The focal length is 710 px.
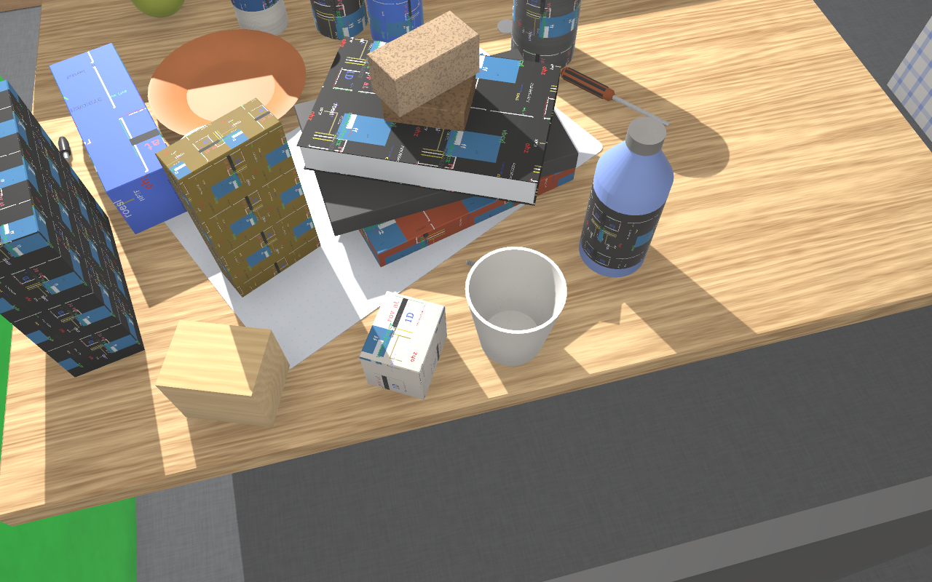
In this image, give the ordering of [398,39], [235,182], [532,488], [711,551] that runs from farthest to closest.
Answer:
[532,488], [398,39], [235,182], [711,551]

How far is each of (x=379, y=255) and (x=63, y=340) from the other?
27.9 centimetres

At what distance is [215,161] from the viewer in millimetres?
545

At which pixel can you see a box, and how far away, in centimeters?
(57,252), 51.7 centimeters

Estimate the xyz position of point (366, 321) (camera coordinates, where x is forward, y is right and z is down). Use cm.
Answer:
(66.8, -9.3, 2.9)

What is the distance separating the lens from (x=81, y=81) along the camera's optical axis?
738mm

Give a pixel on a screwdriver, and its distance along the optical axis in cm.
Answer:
(601, 90), 80.4 cm

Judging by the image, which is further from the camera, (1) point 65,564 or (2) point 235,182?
(1) point 65,564

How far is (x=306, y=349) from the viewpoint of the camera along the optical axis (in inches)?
25.68

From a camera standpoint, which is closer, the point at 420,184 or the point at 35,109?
the point at 420,184

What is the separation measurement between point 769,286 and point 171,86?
0.685m

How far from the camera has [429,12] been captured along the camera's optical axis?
89.5cm

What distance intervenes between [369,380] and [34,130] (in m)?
0.349

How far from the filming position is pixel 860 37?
1880 mm

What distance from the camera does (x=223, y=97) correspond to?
0.816m

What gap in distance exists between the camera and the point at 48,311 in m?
0.560

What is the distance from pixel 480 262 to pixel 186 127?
39.8cm

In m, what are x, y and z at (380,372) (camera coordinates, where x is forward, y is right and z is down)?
(0.603, -0.073, 0.070)

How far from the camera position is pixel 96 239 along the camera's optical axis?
0.646 m
